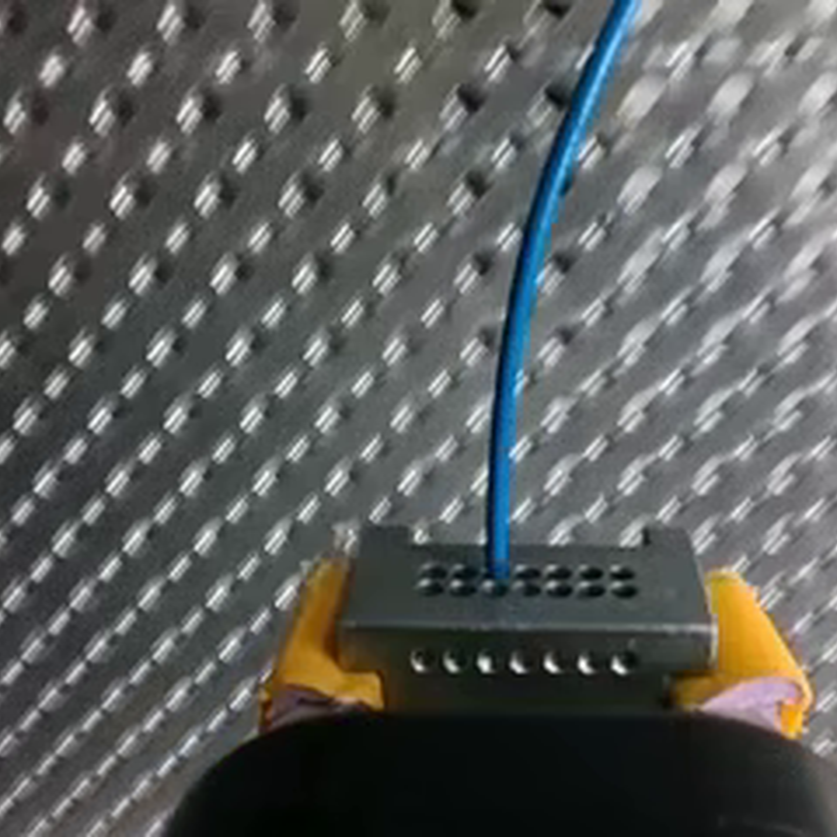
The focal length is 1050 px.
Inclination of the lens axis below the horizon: 61 deg
